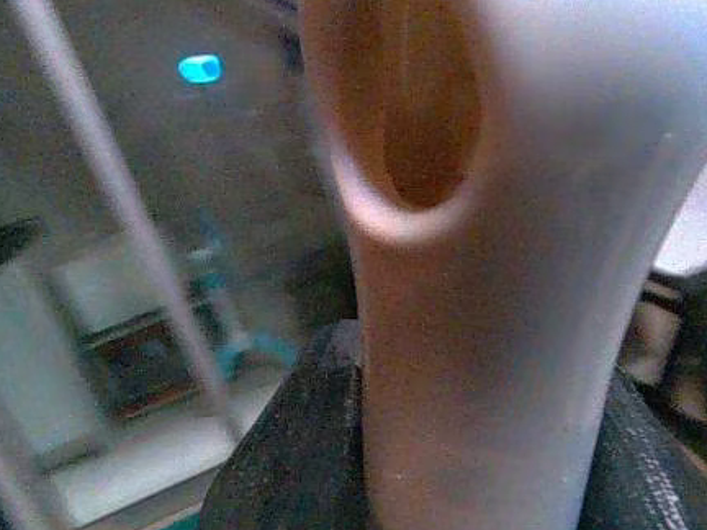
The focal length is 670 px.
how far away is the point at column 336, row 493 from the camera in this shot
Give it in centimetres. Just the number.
5.8
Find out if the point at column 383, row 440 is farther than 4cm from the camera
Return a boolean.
True
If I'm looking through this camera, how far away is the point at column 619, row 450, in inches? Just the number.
2.4
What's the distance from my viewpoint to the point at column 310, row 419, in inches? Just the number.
2.5
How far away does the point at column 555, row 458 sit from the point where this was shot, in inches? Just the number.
2.2
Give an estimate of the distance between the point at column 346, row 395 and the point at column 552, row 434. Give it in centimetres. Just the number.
2.1
